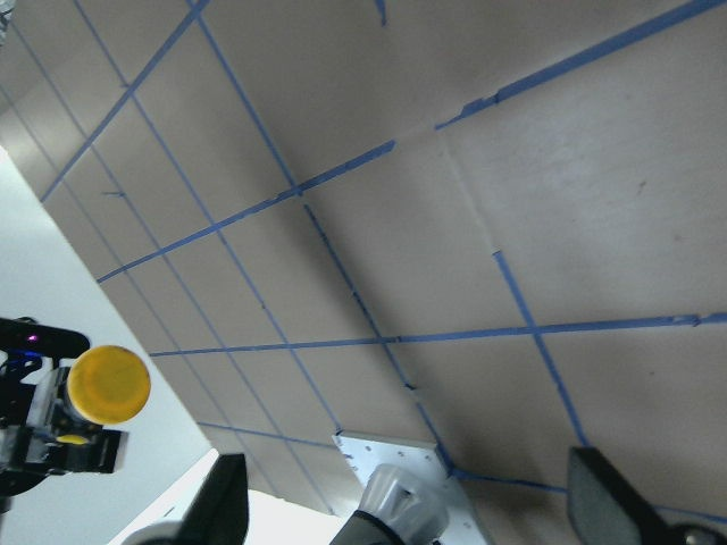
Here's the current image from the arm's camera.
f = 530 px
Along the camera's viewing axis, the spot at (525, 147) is 18 in out.
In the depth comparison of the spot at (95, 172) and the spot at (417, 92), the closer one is the spot at (417, 92).
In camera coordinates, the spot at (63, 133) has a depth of 41 in.
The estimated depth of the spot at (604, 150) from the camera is 17 in.
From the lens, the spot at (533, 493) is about 28 in away.
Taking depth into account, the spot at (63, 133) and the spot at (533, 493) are 41 in apart.
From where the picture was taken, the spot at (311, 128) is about 24 in away.
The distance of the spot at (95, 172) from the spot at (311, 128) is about 25 in.
